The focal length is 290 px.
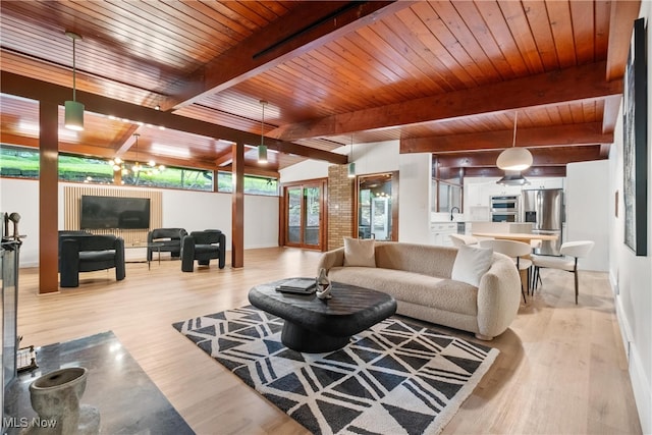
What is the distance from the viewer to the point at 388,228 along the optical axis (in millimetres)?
7727

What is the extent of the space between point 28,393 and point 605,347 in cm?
421

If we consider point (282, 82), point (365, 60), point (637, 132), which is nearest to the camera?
point (637, 132)

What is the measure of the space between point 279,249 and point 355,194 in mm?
3079

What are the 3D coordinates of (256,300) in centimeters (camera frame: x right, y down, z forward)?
(-60, 71, 251)

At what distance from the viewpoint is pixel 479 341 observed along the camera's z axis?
2609mm

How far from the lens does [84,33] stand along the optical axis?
9.47 feet

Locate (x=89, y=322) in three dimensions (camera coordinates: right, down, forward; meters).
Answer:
(-2.35, 1.04, 2.91)

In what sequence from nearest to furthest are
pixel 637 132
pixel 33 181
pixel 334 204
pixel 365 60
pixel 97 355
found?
pixel 637 132, pixel 97 355, pixel 365 60, pixel 33 181, pixel 334 204

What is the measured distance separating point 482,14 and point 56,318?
492 cm

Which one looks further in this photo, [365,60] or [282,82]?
[282,82]

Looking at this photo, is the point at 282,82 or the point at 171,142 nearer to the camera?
the point at 282,82

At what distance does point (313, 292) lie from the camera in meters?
2.53

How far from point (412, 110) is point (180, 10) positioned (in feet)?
10.2

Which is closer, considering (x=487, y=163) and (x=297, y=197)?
(x=487, y=163)

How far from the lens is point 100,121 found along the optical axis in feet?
18.3

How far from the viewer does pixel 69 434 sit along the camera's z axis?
1.25 m

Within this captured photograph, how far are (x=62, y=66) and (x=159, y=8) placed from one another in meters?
2.16

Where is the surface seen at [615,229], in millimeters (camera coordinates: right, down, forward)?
(4120, 174, 4168)

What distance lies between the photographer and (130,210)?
279 inches

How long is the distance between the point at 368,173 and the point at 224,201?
4361 mm

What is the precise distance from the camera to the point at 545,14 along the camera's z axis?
93.7 inches

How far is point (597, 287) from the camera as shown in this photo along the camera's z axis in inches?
178
